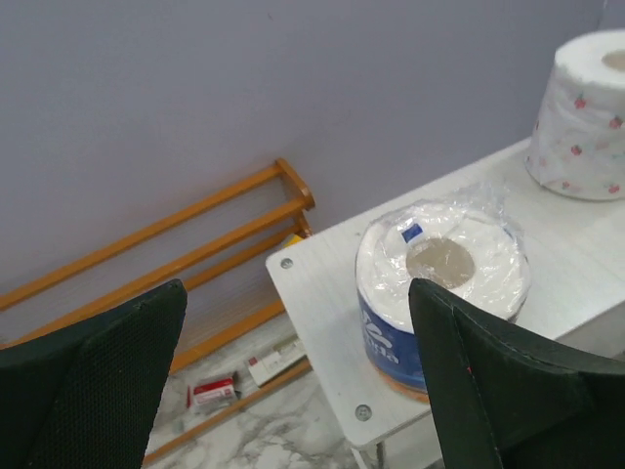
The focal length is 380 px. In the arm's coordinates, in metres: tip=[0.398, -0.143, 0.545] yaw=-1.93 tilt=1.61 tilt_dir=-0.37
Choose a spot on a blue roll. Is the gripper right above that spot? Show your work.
Blue roll: at (391, 284)
Where the gripper would land: (344, 426)
Error right in the image ≈ 0.042 m
Error up in the image ≈ 0.048 m
Image right, in the arm's axes = (cos(yaw), sin(yaw)) = (cos(-1.93), sin(-1.93)) = (-0.352, -0.936)
Image up, in the arm's axes = (-sin(yaw), cos(yaw)) = (0.936, -0.352)
Move = error right · image right + error up · image up = 0.042 · (-0.352, -0.936) + 0.048 · (0.936, -0.352) = (0.030, -0.056) m
New position = tip + move = (0.398, -0.143) + (0.030, -0.056) = (0.428, -0.199) m
Length of the move = √(0.030² + (-0.056)²) = 0.064 m
Lined up (within 0.02 m)? 0.064 ≥ 0.02, so no
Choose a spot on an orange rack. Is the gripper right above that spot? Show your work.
Orange rack: at (196, 254)
Where the gripper would land: (344, 426)
Error right in the image ≈ -0.181 m
Error up in the image ≈ 0.231 m
Image right, in the arm's axes = (cos(yaw), sin(yaw)) = (cos(-1.93), sin(-1.93)) = (-0.352, -0.936)
Image up, in the arm's axes = (-sin(yaw), cos(yaw)) = (0.936, -0.352)
Move = error right · image right + error up · image up = -0.181 · (-0.352, -0.936) + 0.231 · (0.936, -0.352) = (0.280, 0.088) m
New position = tip + move = (0.398, -0.143) + (0.280, 0.088) = (0.678, -0.055) m
Length of the move = √(0.280² + 0.088²) = 0.294 m
Lined up (within 0.02 m)? 0.294 ≥ 0.02, so no
